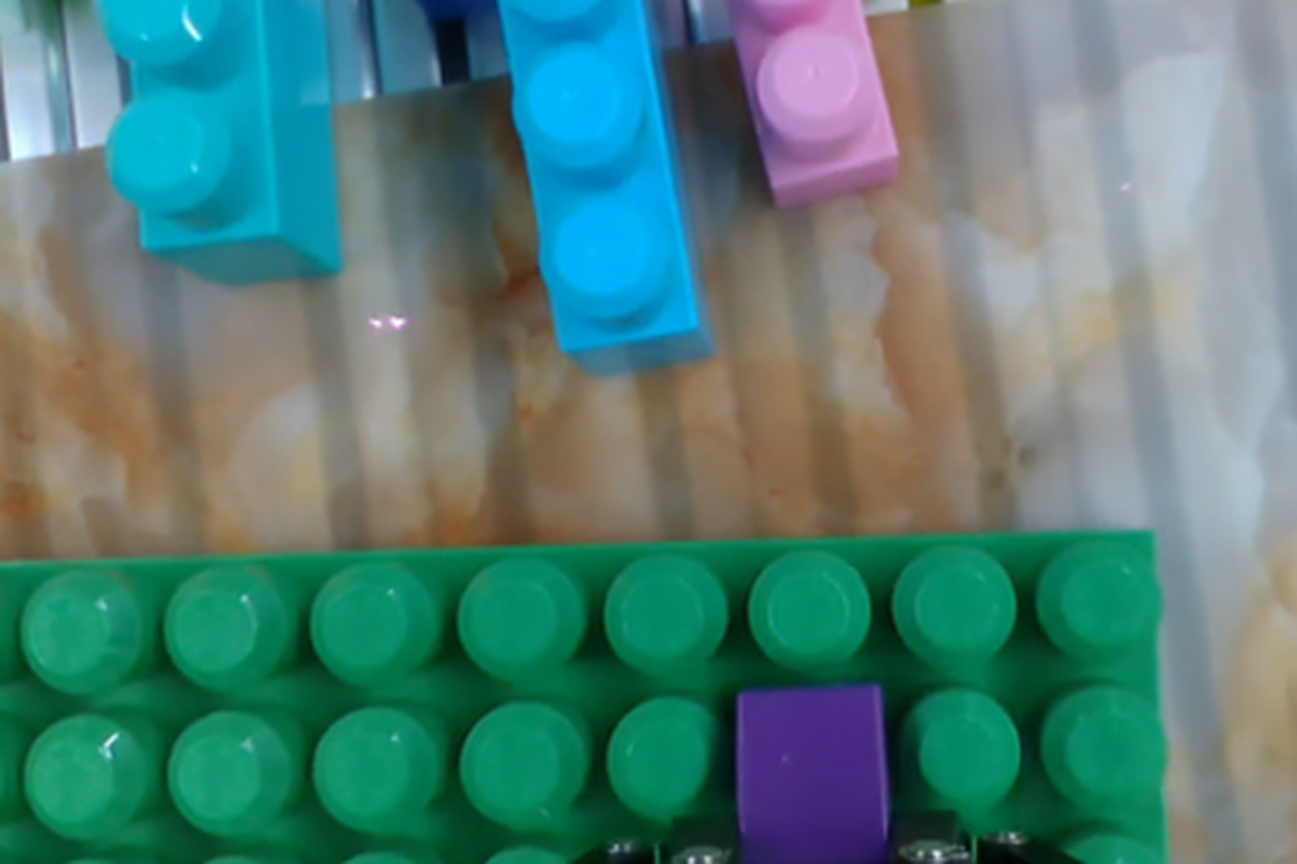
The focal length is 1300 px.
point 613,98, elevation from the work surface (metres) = 0.057
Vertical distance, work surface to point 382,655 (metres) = 0.099
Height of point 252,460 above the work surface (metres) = 0.000
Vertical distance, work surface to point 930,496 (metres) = 0.000
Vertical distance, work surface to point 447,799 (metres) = 0.090
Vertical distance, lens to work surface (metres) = 0.323
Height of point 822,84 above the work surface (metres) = 0.039
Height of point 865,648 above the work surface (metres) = 0.094
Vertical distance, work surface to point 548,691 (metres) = 0.090
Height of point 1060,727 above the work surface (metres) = 0.102
